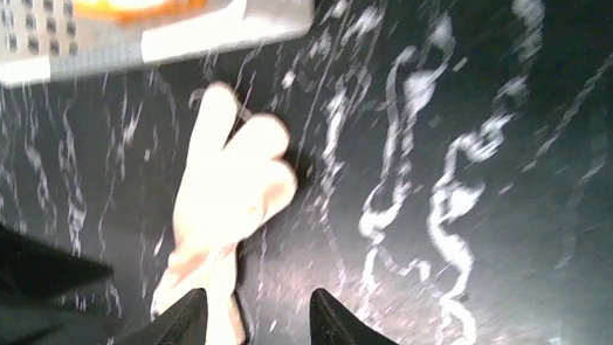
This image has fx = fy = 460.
Are the gripper fingertips closer than 7 centimeters to the cream glove? (Y/N)
=> N
